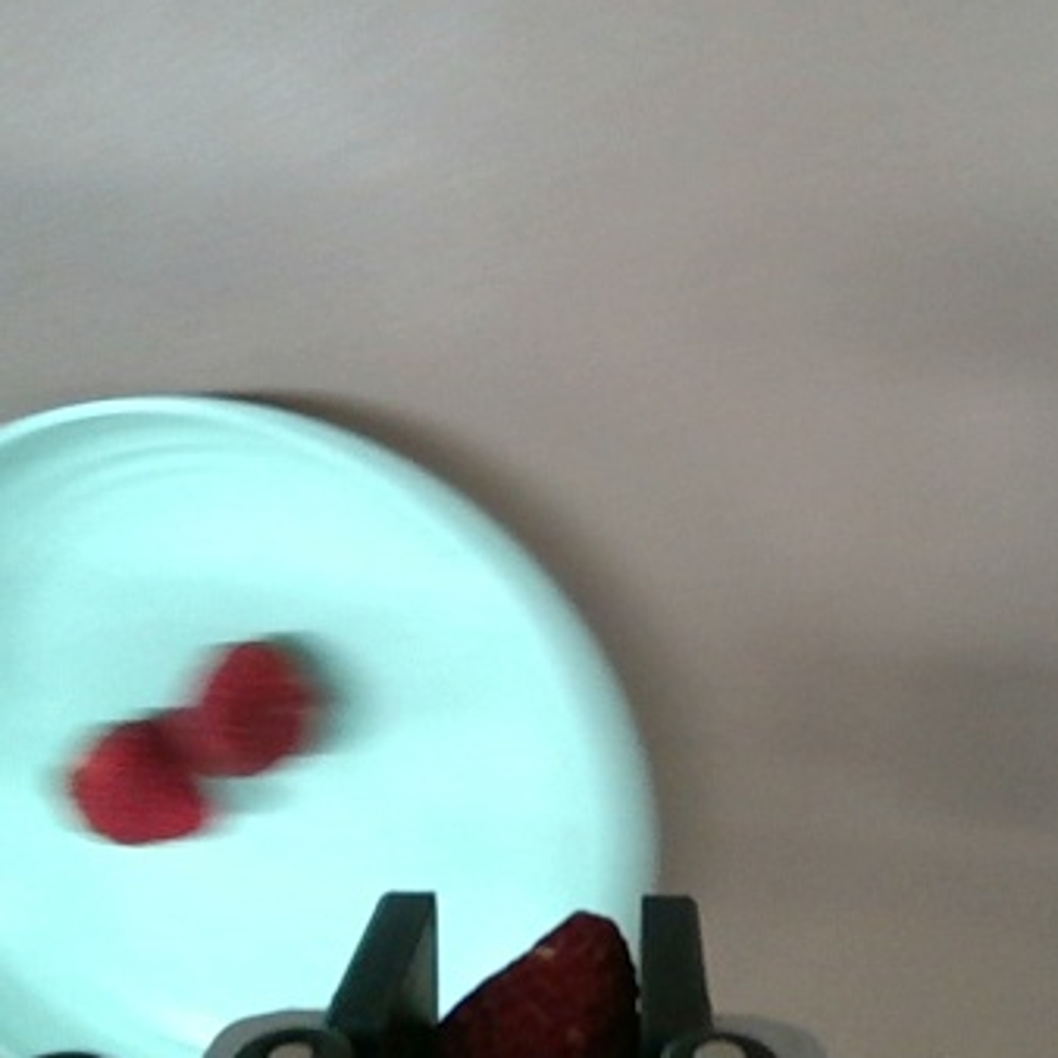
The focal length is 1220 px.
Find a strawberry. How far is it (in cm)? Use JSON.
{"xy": [139, 796], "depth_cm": 28.4}
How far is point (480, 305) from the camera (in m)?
0.27
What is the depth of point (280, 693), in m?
0.28
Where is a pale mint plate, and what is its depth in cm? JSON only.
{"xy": [42, 593], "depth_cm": 29.2}
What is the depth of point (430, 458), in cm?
27.6
